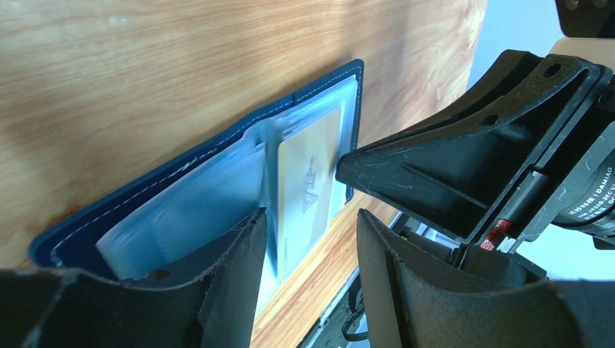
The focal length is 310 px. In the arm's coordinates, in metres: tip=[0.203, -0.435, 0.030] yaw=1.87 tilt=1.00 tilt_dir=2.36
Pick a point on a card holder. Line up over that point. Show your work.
Card holder: at (62, 248)
Where the gripper would land: (288, 204)
Error right in the picture ~ -0.087 m
Error up in the picture ~ 0.028 m (as if seen from straight overhead; perspective puts the point's pixel below the landing spot)
Picture right, in the arm's axes = (cos(yaw), sin(yaw)) = (cos(1.87), sin(1.87)) = (-0.295, 0.956)
Picture up, in the arm's axes = (-sin(yaw), cos(yaw)) = (-0.956, -0.295)
Move = error right * picture right + error up * picture up = -0.087 * (-0.295, 0.956) + 0.028 * (-0.956, -0.295) = (-0.001, -0.091) m
New position = tip + move = (0.203, -0.435) + (-0.001, -0.091) = (0.202, -0.526) m
Distance to move = sqrt((-0.001)**2 + (-0.091)**2) = 0.091 m
Lined up before the move (within 0.02 m)? 0.091 >= 0.02, so no
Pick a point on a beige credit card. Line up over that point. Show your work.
Beige credit card: at (308, 150)
Where the gripper would land: (288, 204)
Error right in the picture ~ 0.014 m
Error up in the picture ~ 0.024 m
Picture right, in the arm's axes = (cos(yaw), sin(yaw)) = (cos(1.87), sin(1.87)) = (-0.295, 0.956)
Picture up, in the arm's axes = (-sin(yaw), cos(yaw)) = (-0.956, -0.295)
Move = error right * picture right + error up * picture up = 0.014 * (-0.295, 0.956) + 0.024 * (-0.956, -0.295) = (-0.027, 0.006) m
New position = tip + move = (0.203, -0.435) + (-0.027, 0.006) = (0.176, -0.429) m
Distance to move = sqrt((-0.027)**2 + 0.006**2) = 0.028 m
Lined up before the move (within 0.02 m)? 0.028 >= 0.02, so no
